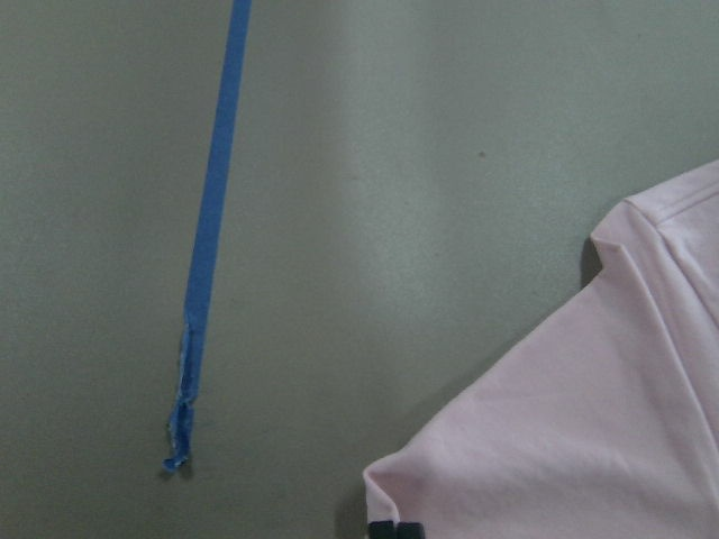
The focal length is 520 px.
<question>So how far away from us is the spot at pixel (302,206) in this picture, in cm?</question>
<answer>22.9 centimetres</answer>
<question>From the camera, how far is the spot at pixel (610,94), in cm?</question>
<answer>26.4 centimetres</answer>
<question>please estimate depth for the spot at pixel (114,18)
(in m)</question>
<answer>0.276 metres</answer>
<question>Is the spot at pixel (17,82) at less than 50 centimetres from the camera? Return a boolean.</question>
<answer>true</answer>
